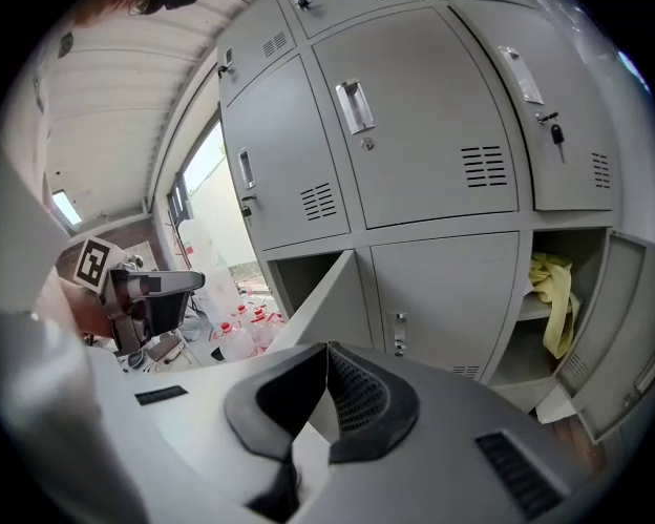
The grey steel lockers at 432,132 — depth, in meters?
0.170 meters, roughly.
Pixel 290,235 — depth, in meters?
0.355 meters, roughly.
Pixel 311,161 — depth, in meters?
0.270 meters, roughly.
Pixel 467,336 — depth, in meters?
0.244 meters, roughly.
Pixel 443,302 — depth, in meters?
0.251 meters, roughly.
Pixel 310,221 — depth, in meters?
0.318 meters, roughly.
